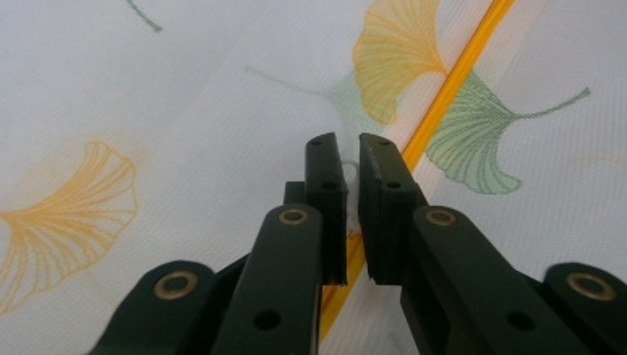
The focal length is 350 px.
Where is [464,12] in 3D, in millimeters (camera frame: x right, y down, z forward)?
(59, -64, 134)

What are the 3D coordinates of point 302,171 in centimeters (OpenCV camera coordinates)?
(-0.4, -0.2, 11.3)

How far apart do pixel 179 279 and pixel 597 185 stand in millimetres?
134

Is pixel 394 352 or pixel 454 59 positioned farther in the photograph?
pixel 454 59

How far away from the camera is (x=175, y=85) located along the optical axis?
0.12 m

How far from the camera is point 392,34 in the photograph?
0.430ft

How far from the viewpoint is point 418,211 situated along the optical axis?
0.244 ft

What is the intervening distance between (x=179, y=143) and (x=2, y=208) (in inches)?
2.23

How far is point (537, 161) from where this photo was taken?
119 millimetres

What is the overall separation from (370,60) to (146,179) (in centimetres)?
8.7

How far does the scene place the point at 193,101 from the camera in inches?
4.79

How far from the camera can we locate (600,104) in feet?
0.41

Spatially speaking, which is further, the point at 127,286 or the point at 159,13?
the point at 159,13

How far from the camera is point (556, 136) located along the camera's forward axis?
122 mm

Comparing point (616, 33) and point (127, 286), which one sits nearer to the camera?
point (127, 286)

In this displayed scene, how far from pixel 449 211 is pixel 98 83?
12.2cm

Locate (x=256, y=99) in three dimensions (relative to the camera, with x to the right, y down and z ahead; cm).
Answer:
(-2.0, -2.7, 12.2)

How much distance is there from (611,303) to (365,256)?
5.0cm

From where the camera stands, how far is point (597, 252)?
10.7 centimetres

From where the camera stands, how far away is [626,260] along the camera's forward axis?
109 millimetres

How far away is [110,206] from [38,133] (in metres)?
0.04
